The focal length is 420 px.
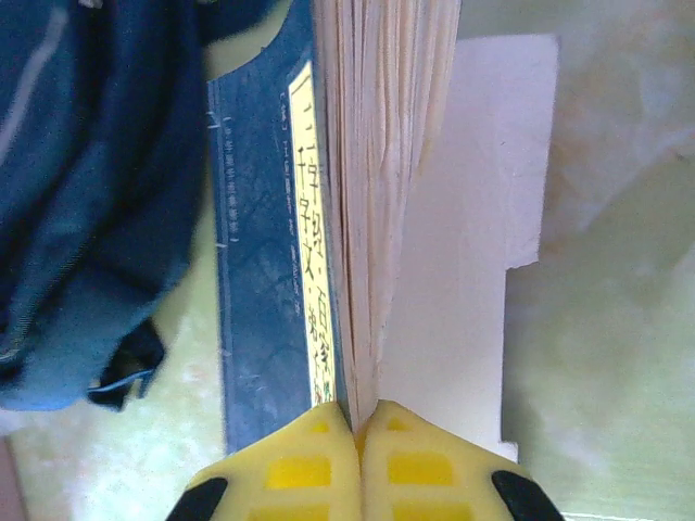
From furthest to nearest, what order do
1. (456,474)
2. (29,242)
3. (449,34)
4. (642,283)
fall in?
(29,242)
(642,283)
(449,34)
(456,474)

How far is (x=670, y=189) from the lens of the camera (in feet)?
0.398

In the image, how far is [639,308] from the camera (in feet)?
0.409

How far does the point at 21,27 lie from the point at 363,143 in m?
0.273

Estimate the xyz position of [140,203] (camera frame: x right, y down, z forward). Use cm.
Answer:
(-10.3, -2.8, 20.6)

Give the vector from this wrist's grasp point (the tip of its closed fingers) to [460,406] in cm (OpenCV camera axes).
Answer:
(3.6, 1.3, 5.2)

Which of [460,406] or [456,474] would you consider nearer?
[456,474]

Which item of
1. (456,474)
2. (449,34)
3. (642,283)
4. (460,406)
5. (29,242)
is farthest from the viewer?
(29,242)

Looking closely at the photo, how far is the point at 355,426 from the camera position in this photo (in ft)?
0.260

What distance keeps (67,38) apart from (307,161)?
19.3 cm

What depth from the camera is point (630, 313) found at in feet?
0.413

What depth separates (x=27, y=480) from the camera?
350 mm

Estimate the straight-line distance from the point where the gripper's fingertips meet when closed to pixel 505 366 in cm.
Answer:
7.4

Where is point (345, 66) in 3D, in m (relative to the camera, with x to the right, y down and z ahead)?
(-0.001, -0.035, 0.076)

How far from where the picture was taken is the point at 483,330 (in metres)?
0.143

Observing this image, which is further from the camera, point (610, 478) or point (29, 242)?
point (29, 242)

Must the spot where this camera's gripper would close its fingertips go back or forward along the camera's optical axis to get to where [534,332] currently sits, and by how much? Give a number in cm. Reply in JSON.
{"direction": "forward", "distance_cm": 4.7}

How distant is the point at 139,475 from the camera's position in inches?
10.35

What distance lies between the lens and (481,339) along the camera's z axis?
0.469 ft

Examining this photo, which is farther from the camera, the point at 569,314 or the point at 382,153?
the point at 569,314

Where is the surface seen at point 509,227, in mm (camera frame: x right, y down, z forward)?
(53, -11, 141)

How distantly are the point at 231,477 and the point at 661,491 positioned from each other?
12.7 cm

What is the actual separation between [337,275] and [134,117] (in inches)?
6.47

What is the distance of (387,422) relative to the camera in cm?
8.1

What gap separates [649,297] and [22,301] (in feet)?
0.853

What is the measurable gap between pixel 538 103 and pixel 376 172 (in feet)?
0.290

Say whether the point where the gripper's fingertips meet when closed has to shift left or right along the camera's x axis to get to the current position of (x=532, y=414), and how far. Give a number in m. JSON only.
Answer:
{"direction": "right", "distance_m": 0.059}
